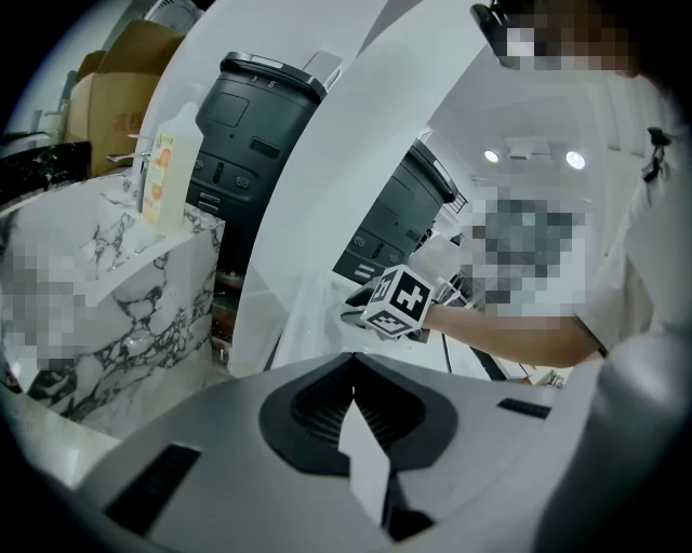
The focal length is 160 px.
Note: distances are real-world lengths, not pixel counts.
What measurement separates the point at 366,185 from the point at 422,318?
29.6 centimetres

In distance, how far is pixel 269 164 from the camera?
0.535 meters

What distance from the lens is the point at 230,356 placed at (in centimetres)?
60.1

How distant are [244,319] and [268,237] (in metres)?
0.316

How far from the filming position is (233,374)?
2.221ft

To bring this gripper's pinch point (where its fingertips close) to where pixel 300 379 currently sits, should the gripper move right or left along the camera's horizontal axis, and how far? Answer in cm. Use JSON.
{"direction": "left", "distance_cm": 3.2}

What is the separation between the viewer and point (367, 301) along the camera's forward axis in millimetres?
356

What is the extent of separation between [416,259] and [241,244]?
1.421m

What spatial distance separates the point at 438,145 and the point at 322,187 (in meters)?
6.547

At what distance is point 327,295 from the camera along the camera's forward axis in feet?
1.193

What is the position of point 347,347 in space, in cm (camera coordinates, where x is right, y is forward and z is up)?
(-0.2, 28.9, -13.6)

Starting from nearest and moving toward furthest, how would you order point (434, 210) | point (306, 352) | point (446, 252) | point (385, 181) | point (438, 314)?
point (306, 352)
point (438, 314)
point (385, 181)
point (434, 210)
point (446, 252)

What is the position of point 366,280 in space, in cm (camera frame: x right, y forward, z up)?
(9.2, 86.1, -3.1)

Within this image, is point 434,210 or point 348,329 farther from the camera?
point 434,210

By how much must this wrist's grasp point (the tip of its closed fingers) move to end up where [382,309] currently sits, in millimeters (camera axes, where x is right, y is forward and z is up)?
(34, 92, 9)

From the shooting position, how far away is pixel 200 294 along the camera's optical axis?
345 mm

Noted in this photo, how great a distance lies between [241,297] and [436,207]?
3.081ft

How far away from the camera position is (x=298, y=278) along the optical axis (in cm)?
43.6

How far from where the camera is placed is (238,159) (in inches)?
19.14

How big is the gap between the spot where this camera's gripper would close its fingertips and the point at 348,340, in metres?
0.207

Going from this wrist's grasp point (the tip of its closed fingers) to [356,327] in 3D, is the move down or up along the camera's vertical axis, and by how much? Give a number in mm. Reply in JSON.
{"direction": "down", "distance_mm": 63}

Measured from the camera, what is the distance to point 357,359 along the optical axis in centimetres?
9.7

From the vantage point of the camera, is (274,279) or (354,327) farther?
(274,279)

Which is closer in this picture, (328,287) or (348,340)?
(348,340)

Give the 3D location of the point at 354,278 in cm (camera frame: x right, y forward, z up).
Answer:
(2.7, 82.5, -1.8)

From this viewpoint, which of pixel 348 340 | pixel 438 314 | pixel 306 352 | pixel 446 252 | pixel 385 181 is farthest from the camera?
pixel 446 252

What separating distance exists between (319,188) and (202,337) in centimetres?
61.3
